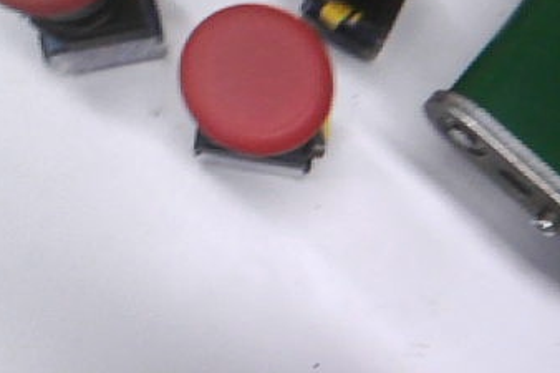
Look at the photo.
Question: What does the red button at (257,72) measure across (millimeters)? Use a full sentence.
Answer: To fit around the red button at (257,72), the fingers should spread 37 millimeters.

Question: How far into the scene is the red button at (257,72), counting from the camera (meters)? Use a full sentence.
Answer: The distance between the lens and the red button at (257,72) is 0.202 meters.

